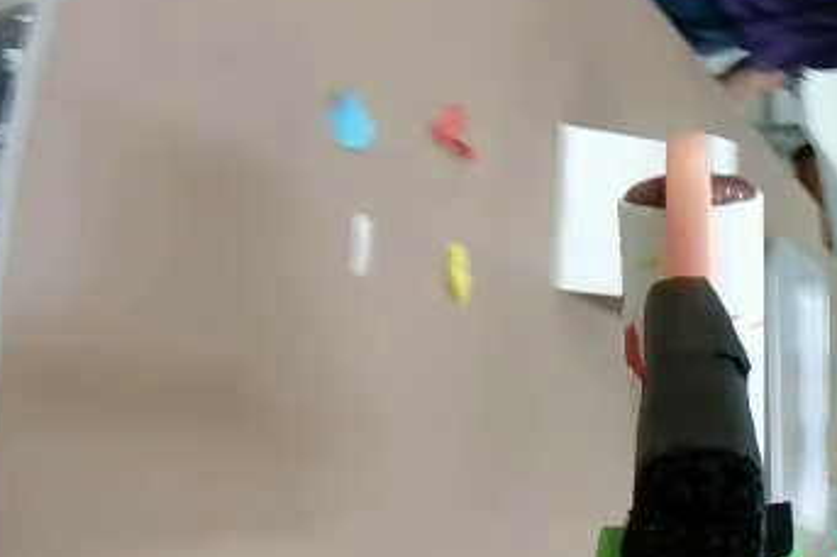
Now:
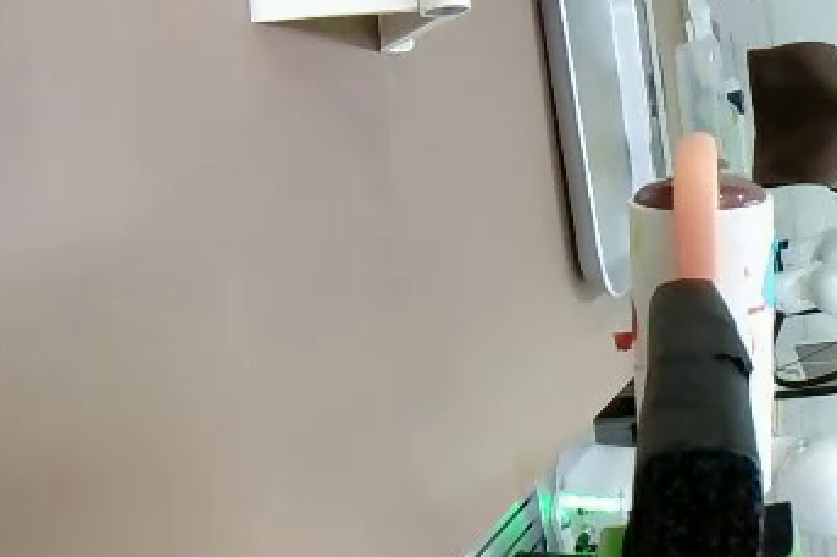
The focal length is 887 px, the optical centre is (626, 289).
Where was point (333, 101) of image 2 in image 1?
[599, 363]
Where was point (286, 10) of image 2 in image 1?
[584, 284]
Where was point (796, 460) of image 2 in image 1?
out of view
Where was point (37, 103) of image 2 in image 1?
[405, 327]
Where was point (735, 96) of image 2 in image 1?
out of view
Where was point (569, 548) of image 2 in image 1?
out of view
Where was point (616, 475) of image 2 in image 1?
out of view
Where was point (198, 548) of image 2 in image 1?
out of view
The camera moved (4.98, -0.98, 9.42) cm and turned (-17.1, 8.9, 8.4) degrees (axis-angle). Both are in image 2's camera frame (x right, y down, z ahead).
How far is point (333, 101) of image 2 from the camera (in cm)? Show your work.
Match in image 1: (599, 363)
Lens distortion: too large to triangulate
Depth by eye ≈ 46.4 cm
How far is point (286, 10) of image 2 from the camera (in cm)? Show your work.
Match in image 1: (584, 284)
Lens distortion: too large to triangulate
Depth by eye ≈ 39.6 cm
